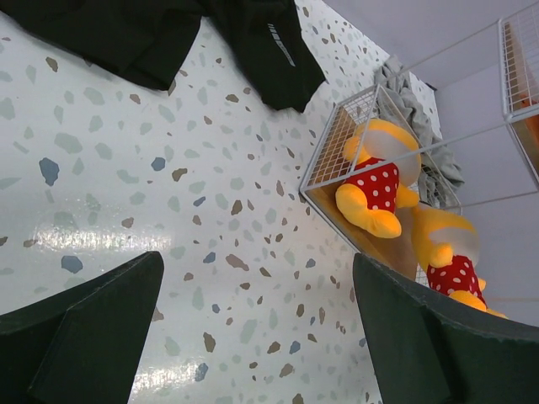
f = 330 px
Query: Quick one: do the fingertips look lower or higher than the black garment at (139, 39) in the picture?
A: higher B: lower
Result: B
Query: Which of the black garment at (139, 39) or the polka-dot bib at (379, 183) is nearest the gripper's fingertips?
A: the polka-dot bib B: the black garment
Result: B
